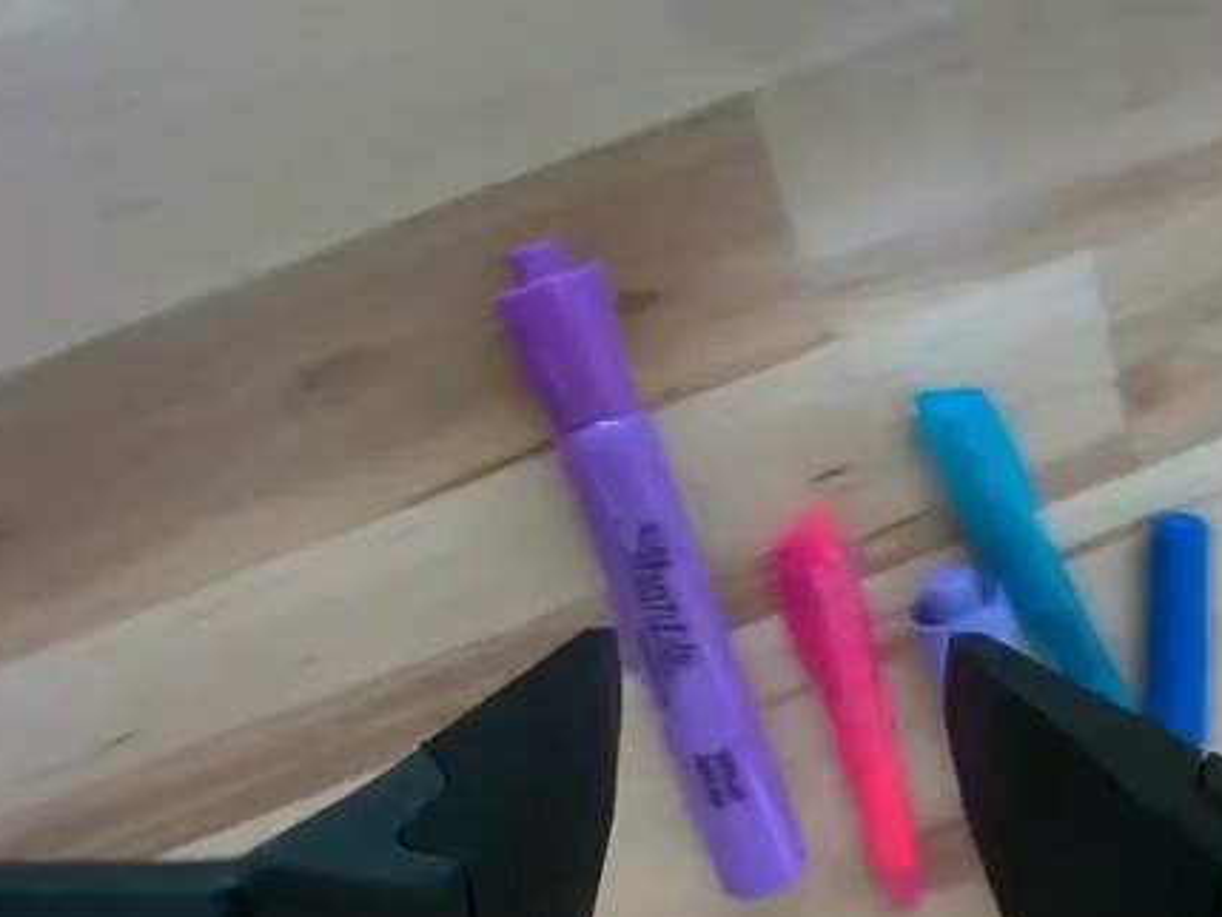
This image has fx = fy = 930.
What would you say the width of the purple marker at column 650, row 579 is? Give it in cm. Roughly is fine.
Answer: 2 centimeters
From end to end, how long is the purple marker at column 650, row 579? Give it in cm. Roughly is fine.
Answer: 12 centimeters
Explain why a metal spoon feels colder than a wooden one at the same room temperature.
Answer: Metal conducts heat away from your hand faster than wood does.
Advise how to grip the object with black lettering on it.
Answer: Gently, across the middle of its barrel
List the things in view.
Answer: Purple marker, pink stick-like object, teal stick-like object, blue stick-like object, lavender capped object, wooden surface, dark gripper fingers
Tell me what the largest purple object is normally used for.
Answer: It is normally used for writing, drawing or highlighting on paper.
